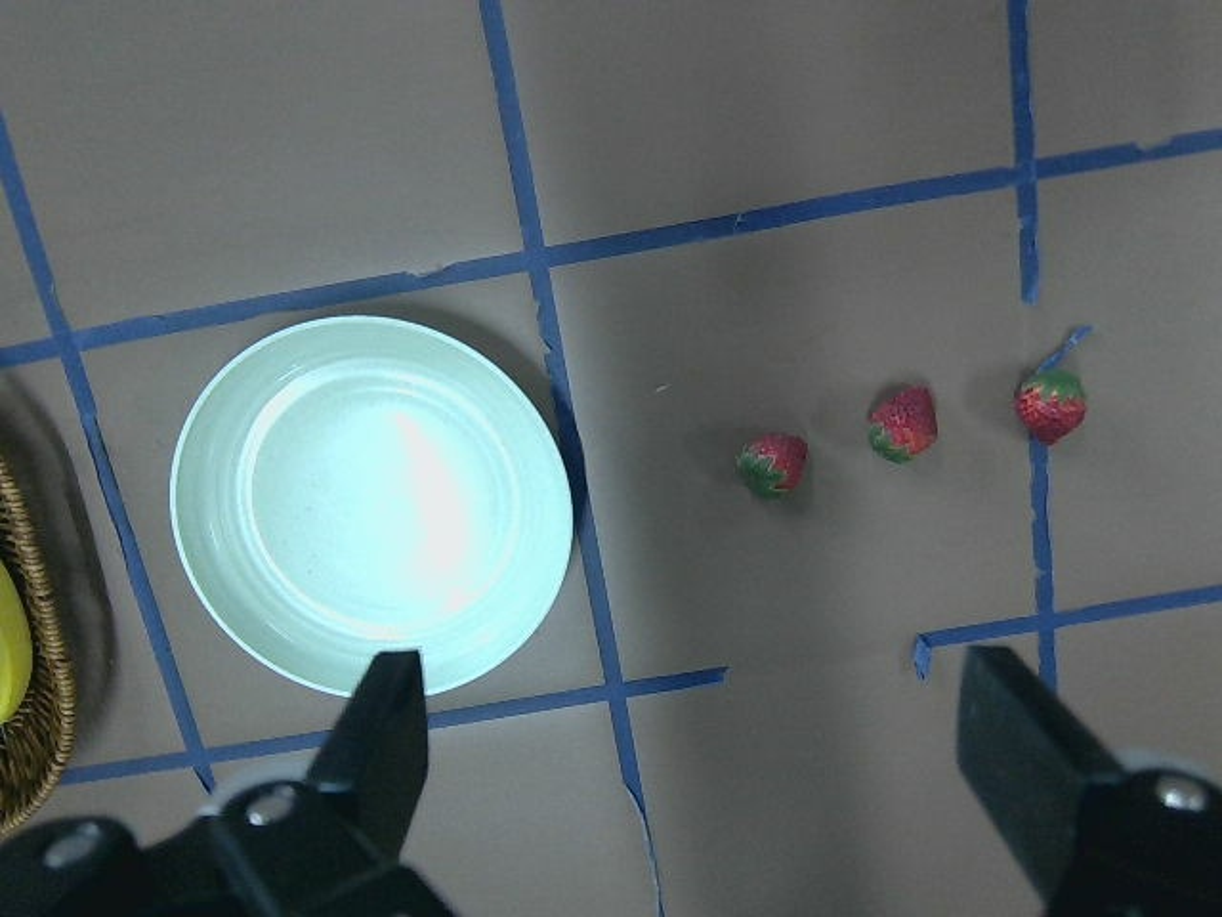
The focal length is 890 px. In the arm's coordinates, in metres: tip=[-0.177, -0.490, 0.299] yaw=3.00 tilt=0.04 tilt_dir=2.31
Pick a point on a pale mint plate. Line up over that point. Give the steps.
Pale mint plate: at (371, 486)
Going straight down, the gripper lands at: (644, 395)
Gap right in the picture ≈ -0.140 m
Gap up in the picture ≈ -0.044 m
Picture right, in the arm's axes = (cos(yaw), sin(yaw)) = (cos(3.00), sin(3.00)) = (-0.990, 0.141)
Picture up, in the arm's axes = (-sin(yaw), cos(yaw)) = (-0.141, -0.990)
Move = gap right × picture right + gap up × picture up = -0.140 × (-0.990, 0.141) + (-0.044) × (-0.141, -0.990) = (0.145, 0.024) m
New position = tip + move = (-0.177, -0.490) + (0.145, 0.024) = (-0.032, -0.466) m
Length of the move = √(0.145² + 0.024²) = 0.147 m
Lined up before moving (within 0.02 m)? 0.147 ≥ 0.02, so no
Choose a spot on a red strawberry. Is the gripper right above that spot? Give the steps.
Red strawberry: at (1051, 402)
Going straight down, the gripper lands at: (644, 395)
Gap right in the picture ≈ 0.194 m
Gap up in the picture ≈ -0.002 m
Picture right, in the arm's axes = (cos(yaw), sin(yaw)) = (cos(3.00), sin(3.00)) = (-0.990, 0.141)
Picture up, in the arm's axes = (-sin(yaw), cos(yaw)) = (-0.141, -0.990)
Move = gap right × picture right + gap up × picture up = 0.194 × (-0.990, 0.141) + (-0.002) × (-0.141, -0.990) = (-0.192, 0.029) m
New position = tip + move = (-0.177, -0.490) + (-0.192, 0.029) = (-0.369, -0.461) m
Length of the move = √((-0.192)² + 0.029²) = 0.194 m
Lined up (within 0.02 m)? 0.194 ≥ 0.02, so no
